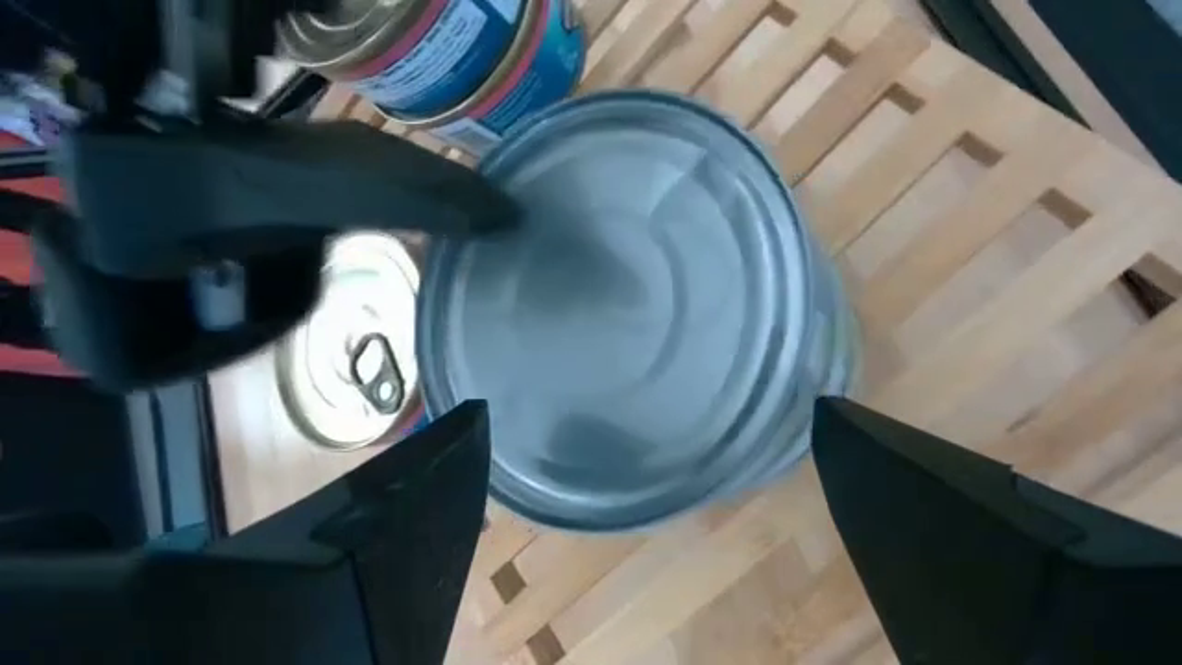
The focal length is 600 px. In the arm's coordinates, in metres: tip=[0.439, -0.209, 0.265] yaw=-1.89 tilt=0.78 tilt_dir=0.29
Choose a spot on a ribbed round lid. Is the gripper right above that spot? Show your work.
Ribbed round lid: at (628, 303)
Spot straight below the gripper: (657, 436)
Offset right in the picture ≈ -0.004 m
Offset up in the picture ≈ 0.025 m
Picture right, in the arm's axes = (cos(yaw), sin(yaw)) = (cos(-1.89), sin(-1.89)) = (-0.314, -0.949)
Picture up, in the arm's axes = (-sin(yaw), cos(yaw)) = (0.949, -0.314)
Move = offset right * picture right + offset up * picture up = -0.004 * (-0.314, -0.949) + 0.025 * (0.949, -0.314) = (0.025, -0.004) m
New position = tip + move = (0.439, -0.209) + (0.025, -0.004) = (0.464, -0.213) m
Distance to move = sqrt(0.025^2 + (-0.004)^2) = 0.025 m
Lined up (within 0.02 m)? 0.025 >= 0.02, so no
